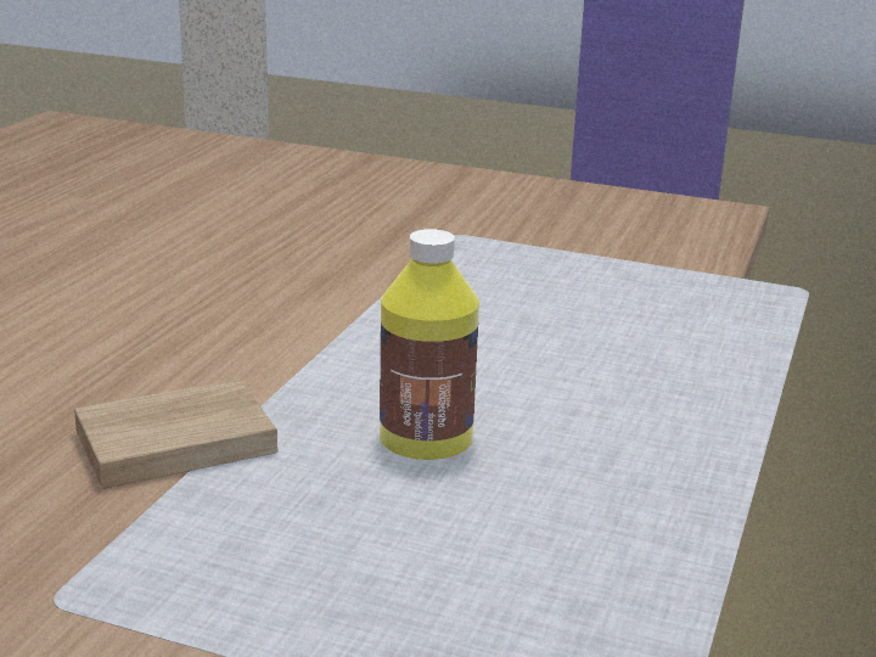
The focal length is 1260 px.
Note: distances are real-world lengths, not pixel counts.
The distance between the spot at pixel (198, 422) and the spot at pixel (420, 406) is 15.5 cm.
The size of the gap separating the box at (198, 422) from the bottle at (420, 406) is 7.4 cm.
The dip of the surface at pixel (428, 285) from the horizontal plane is 55°.
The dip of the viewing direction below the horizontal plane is 24°.
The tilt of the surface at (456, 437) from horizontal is 89°.
